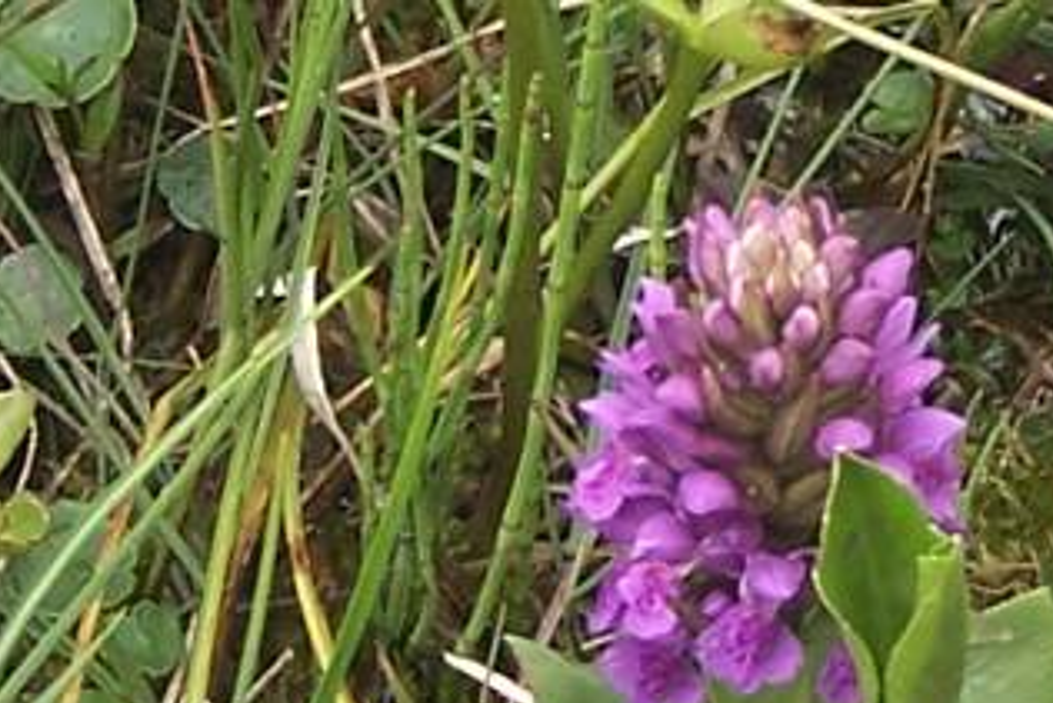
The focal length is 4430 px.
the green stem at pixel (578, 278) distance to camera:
55.5 centimeters
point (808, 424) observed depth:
45.7 centimeters
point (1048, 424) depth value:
59.7 centimeters
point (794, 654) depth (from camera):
46.0 centimeters
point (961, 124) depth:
62.1 centimeters
